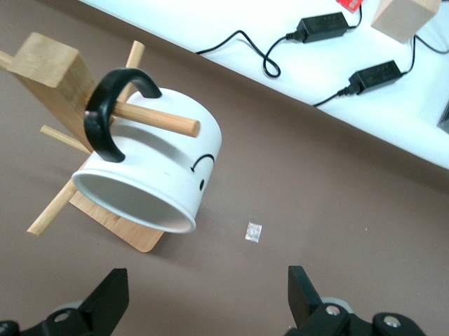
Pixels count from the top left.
200 mm forward along the gripper axis — would that still leave it short of the small pale scrap at 253,231? Return a boolean.

true

Is the small pale scrap at 253,231 left or right of the gripper, and by how much? Tell me briefly.

Roughly 56 mm right for the small pale scrap at 253,231.

